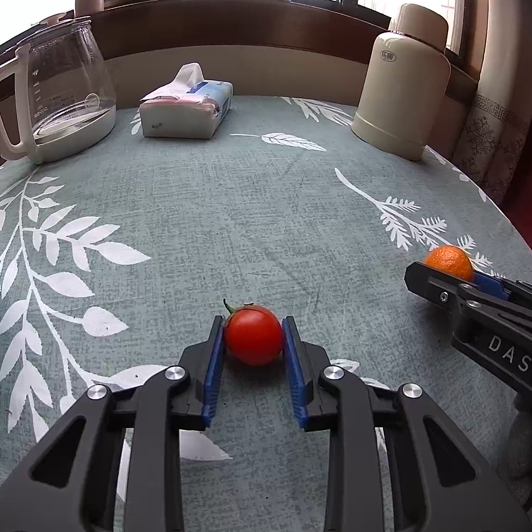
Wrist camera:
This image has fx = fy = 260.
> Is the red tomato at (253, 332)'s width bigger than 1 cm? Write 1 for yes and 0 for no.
1
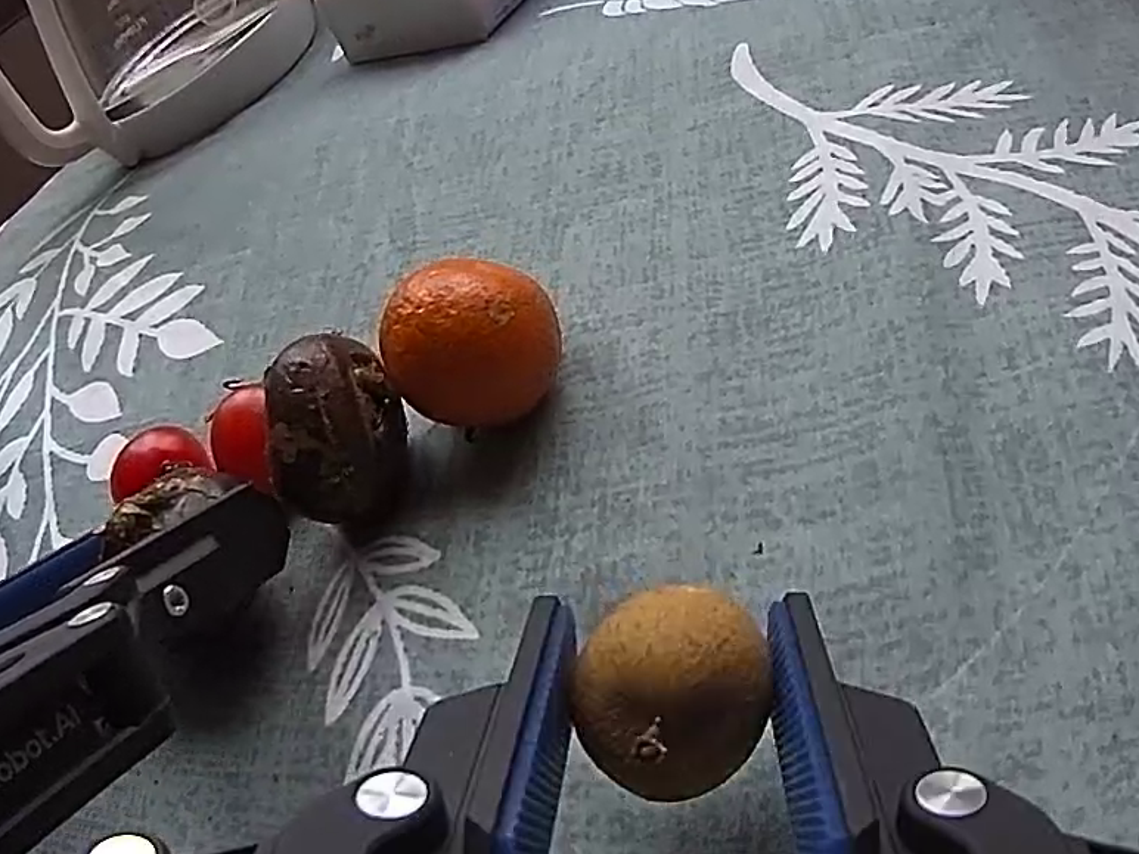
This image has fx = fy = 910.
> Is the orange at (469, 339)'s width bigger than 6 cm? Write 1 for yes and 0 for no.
0
